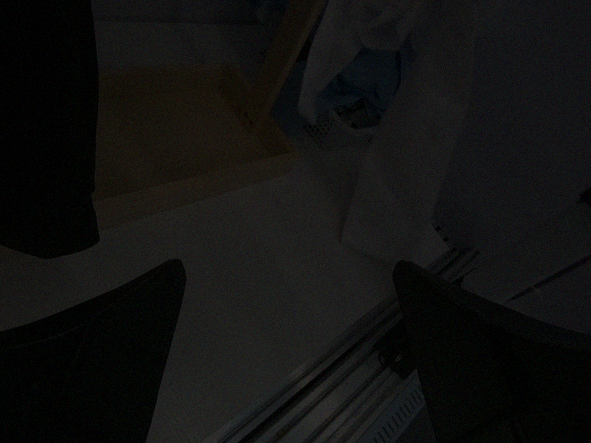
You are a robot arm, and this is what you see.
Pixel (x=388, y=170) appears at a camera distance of 609 mm.
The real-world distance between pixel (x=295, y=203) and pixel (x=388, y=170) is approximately 172 mm.
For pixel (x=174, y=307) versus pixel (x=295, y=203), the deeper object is pixel (x=295, y=203).
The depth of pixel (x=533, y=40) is 631 mm.
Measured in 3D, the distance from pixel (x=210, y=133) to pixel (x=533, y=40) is 597 mm.
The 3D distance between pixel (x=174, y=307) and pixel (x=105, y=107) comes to 545 mm.
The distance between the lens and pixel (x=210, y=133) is 636 mm.
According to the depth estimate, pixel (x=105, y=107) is 565 mm from the camera.
